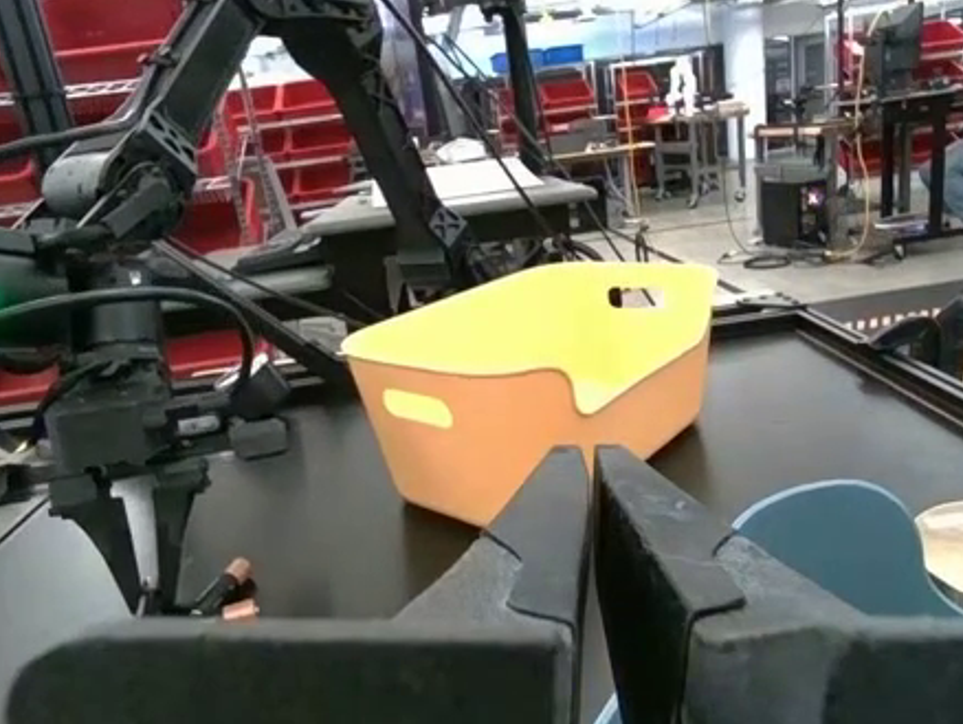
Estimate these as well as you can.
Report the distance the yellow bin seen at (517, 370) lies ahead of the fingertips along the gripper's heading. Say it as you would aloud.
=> Twenty-eight centimetres
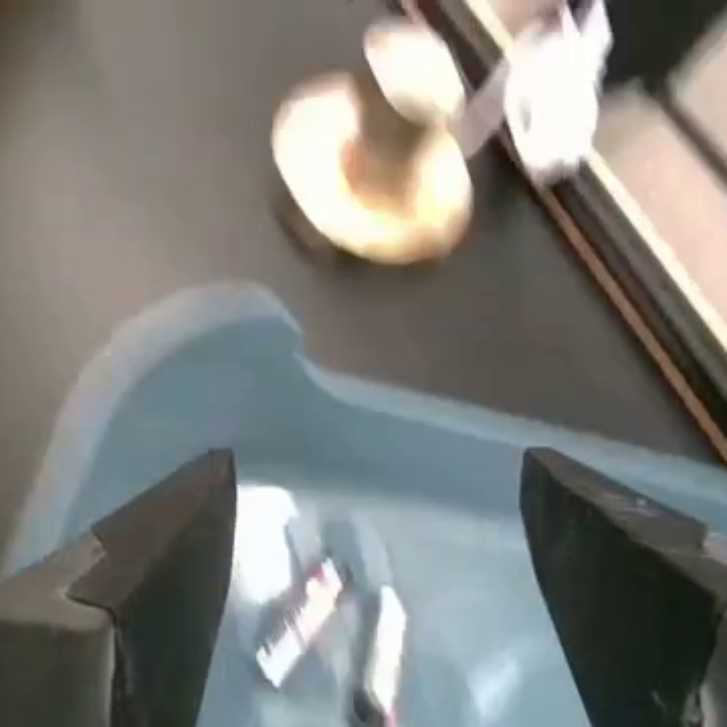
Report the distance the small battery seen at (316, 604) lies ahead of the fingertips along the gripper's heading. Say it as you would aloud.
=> Twelve centimetres
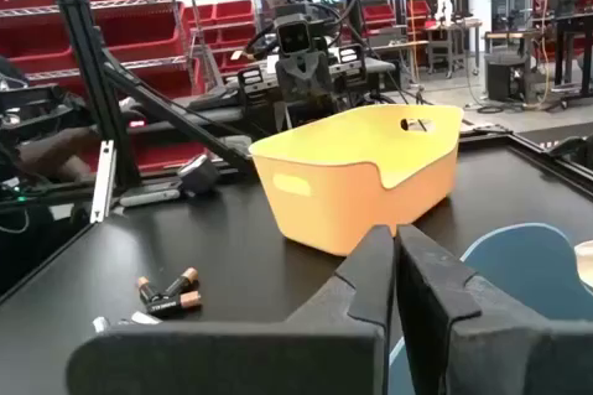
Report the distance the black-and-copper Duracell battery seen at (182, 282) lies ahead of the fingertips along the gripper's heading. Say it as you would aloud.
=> Twenty-seven centimetres
